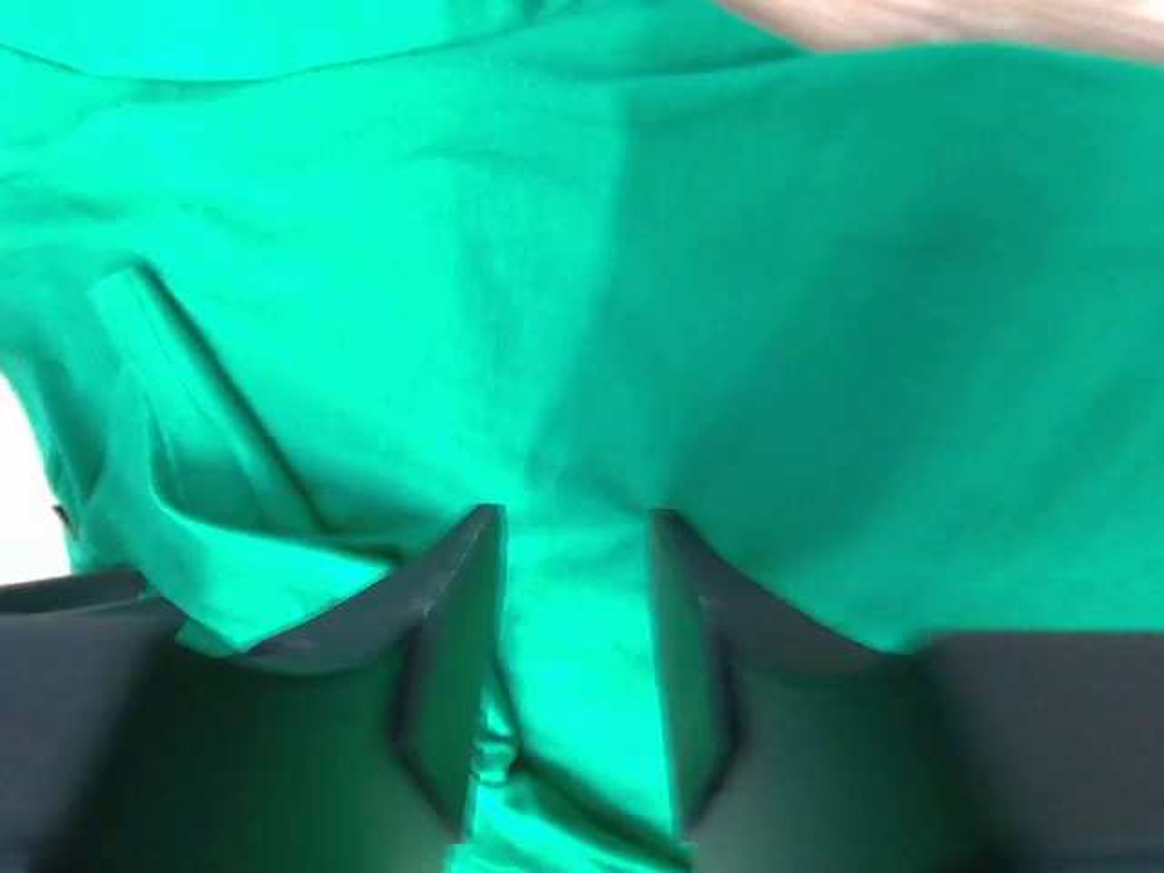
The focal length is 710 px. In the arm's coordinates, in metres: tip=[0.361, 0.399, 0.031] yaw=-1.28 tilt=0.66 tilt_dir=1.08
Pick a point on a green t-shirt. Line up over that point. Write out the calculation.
Green t-shirt: pixel (361, 271)
Going straight down, the gripper lands at: (594, 500)
Offset right in the image: about -0.061 m
Offset up in the image: about 0.044 m
Image right, in the arm's axes = (cos(yaw), sin(yaw)) = (cos(-1.28), sin(-1.28)) = (0.287, -0.958)
Image up, in the arm's axes = (-sin(yaw), cos(yaw)) = (0.958, 0.287)
Move = offset right * image right + offset up * image up = -0.061 * (0.287, -0.958) + 0.044 * (0.958, 0.287) = (0.025, 0.071) m
New position = tip + move = (0.361, 0.399) + (0.025, 0.071) = (0.386, 0.470) m
Length of the move = sqrt(0.025^2 + 0.071^2) = 0.075 m
Already lined up (within 0.02 m)? 0.075 >= 0.02, so no
